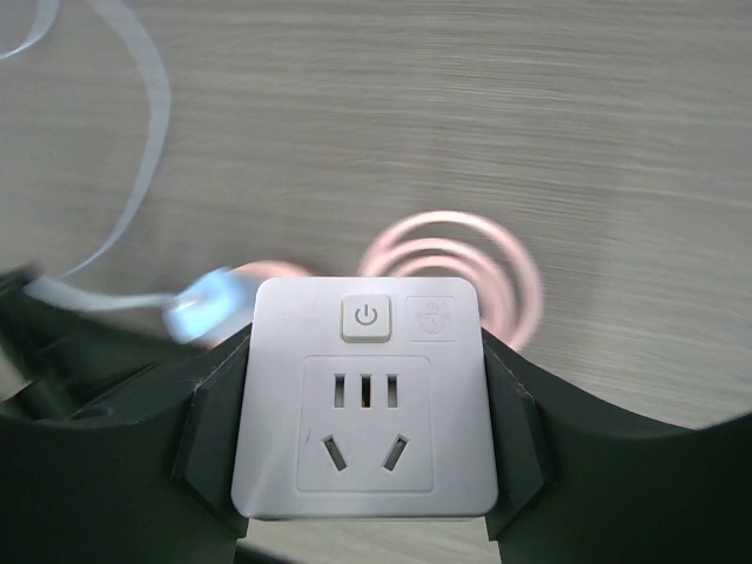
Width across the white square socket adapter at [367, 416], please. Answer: To grasp the white square socket adapter at [367, 416], the gripper must open about 5.8 cm.
